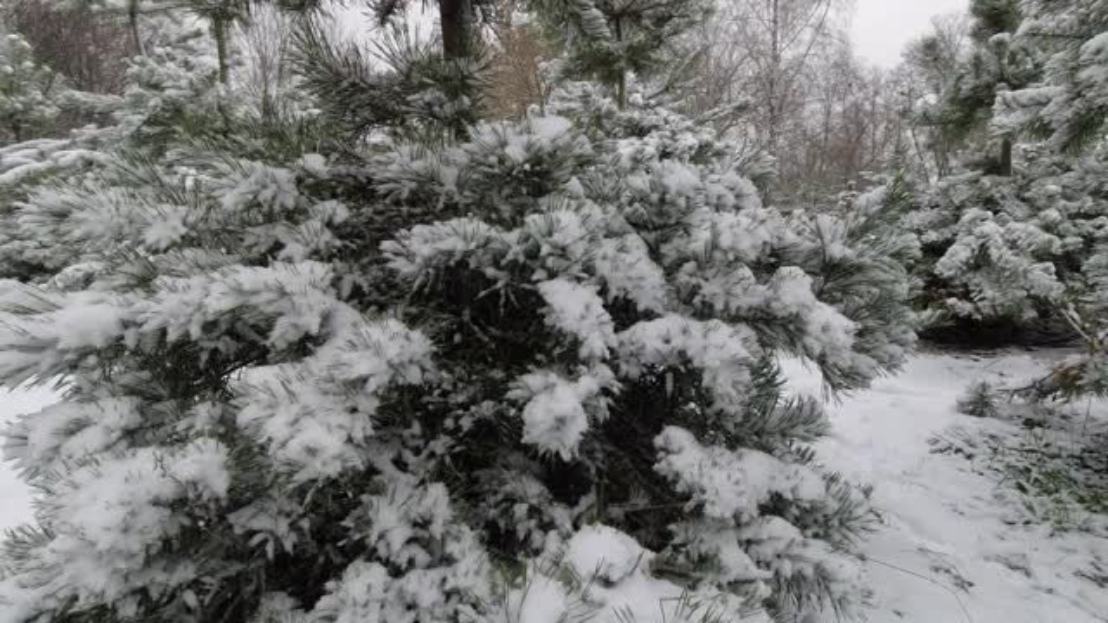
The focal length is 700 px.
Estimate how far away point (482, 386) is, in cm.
175.0
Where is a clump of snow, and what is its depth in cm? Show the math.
Pixel: (560, 407)
Edges: (523, 435), (610, 372)
Span in the image = sqrt((610 - 523)^2 + (435 - 372)^2) = 107 px
Physical span ≈ 23.0 cm
Depth = focal length * physical span / span in the image = 700 * 23.0 / 107 = 150.5 cm
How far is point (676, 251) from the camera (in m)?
1.863
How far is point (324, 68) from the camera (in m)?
1.971
